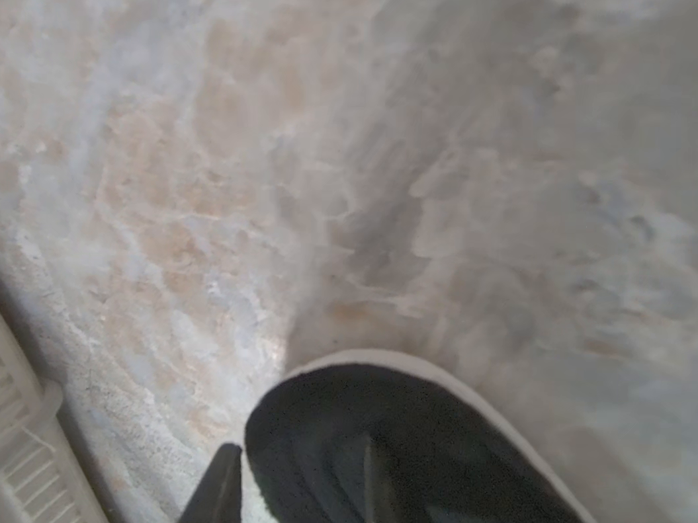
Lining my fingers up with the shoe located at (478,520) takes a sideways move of 35 mm right.
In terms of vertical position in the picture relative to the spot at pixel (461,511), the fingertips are further up.
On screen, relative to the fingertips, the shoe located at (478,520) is lower.
